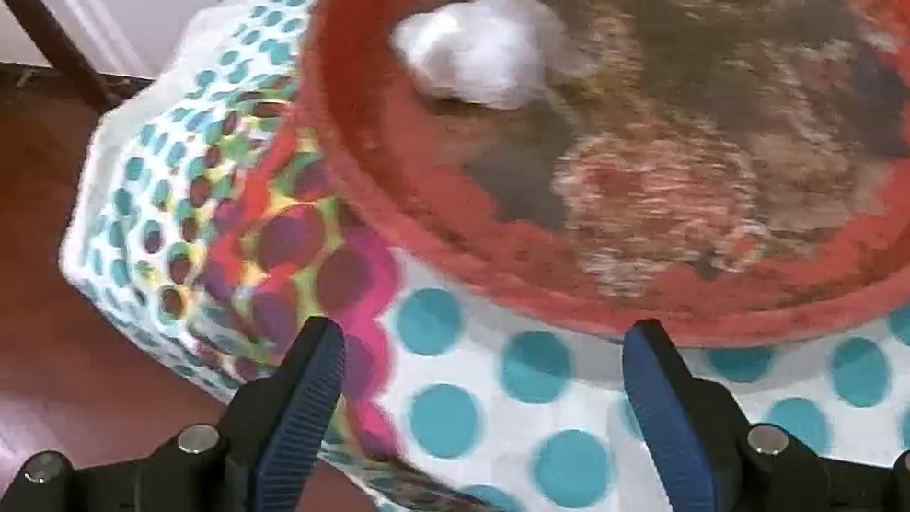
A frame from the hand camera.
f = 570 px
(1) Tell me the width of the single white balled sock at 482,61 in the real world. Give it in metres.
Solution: 0.07 m.
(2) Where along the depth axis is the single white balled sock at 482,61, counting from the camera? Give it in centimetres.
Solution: 21 cm.
